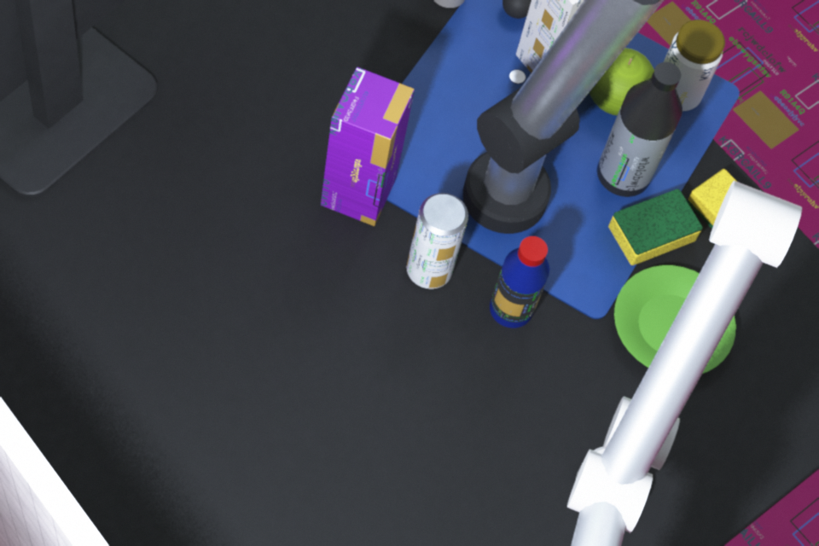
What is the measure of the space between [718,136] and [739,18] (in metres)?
0.281

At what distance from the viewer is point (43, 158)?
1897 mm

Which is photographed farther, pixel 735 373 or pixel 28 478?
pixel 735 373

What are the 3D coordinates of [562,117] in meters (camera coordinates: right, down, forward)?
(0.160, -0.162, 1.724)

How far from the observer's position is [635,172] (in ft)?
6.297

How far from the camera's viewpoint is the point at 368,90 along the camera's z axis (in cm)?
177.1

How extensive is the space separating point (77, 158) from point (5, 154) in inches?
3.18

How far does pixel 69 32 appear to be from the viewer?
1.809 meters

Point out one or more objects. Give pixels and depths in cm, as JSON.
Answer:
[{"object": "coin", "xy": [517, 77], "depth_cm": 202.9}]

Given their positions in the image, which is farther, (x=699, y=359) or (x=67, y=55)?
(x=67, y=55)

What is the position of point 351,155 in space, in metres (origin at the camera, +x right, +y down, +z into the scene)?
(-0.063, -0.128, 1.801)

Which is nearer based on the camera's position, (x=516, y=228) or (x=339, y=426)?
(x=339, y=426)

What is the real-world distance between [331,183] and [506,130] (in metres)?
0.222

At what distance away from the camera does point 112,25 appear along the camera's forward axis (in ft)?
6.574

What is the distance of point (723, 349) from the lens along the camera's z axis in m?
1.874

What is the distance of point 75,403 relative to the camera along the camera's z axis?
1774 millimetres

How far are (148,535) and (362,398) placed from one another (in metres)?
0.274

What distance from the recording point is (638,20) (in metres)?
1.515
